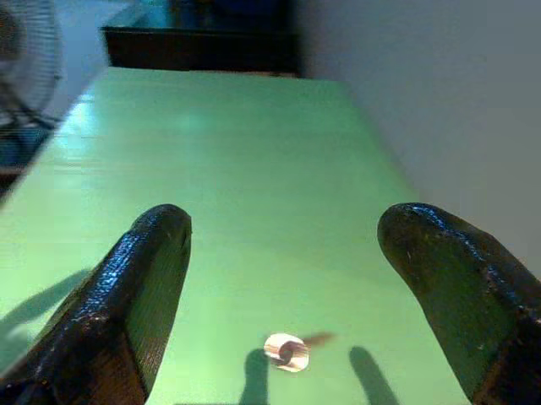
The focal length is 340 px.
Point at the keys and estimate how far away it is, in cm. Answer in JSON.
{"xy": [286, 350], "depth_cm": 24.2}
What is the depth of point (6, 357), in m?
0.24
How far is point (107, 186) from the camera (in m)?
0.39
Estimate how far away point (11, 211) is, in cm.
35.7
